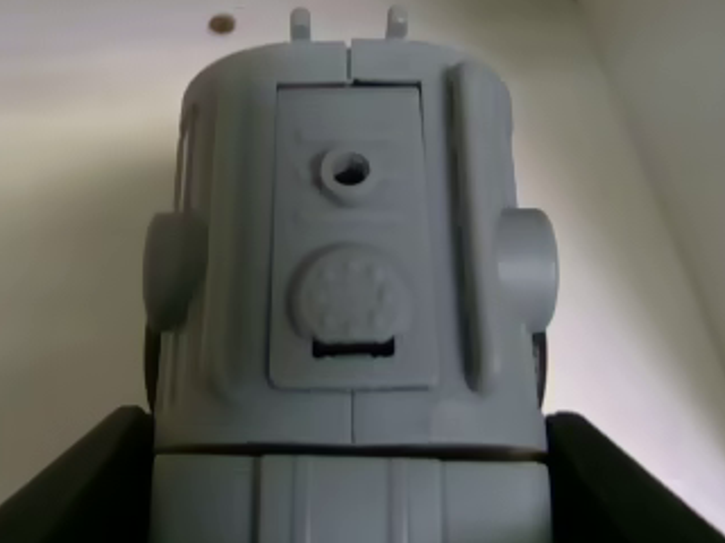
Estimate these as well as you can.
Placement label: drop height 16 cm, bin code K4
**Estimate the distance that separates the point located at x=343, y=259 and point x=678, y=84. Use cm.**
13.7

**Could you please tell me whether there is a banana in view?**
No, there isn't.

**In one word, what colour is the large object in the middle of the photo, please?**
Grey

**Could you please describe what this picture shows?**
A grey plastic object with a raised panel, round knobs on its sides and two small pegs on top sits between dark shapes in the bottom corners, against a pale background.

**Is the point located at x=343, y=259 more than 6 cm from where the picture was taken? (Y/N)**
Y

**quick q: point x=683, y=385 under 30 cm from the cam? (Y/N)**
Y

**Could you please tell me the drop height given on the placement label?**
16 cm

